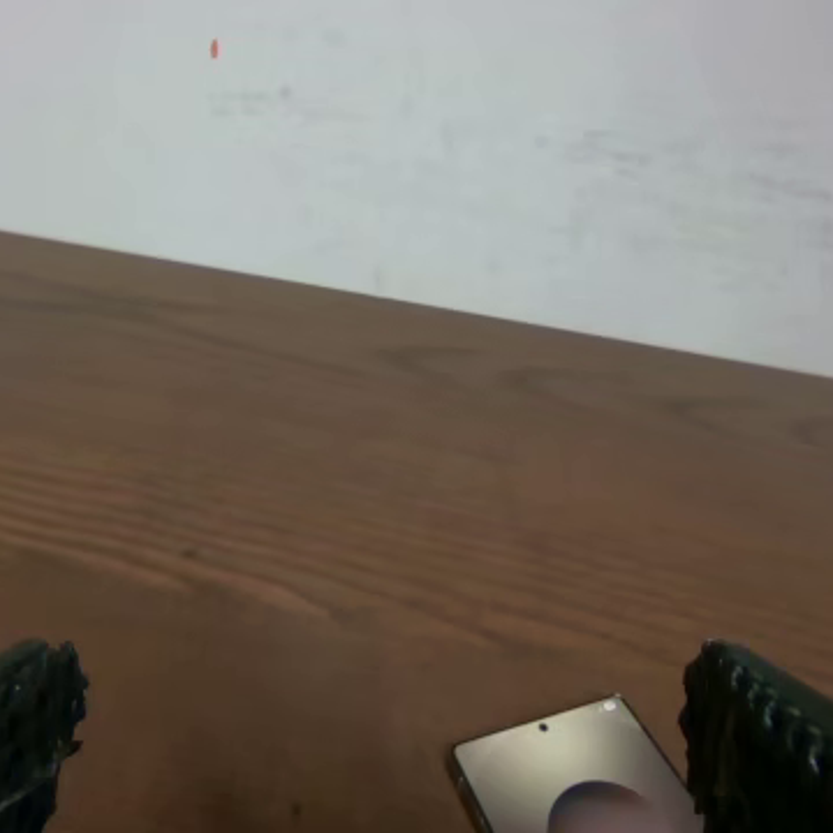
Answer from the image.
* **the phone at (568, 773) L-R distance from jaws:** right by 6.4 centimeters
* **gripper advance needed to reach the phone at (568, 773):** 10.9 centimeters
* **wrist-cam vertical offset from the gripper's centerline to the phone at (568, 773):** down by 15.4 centimeters
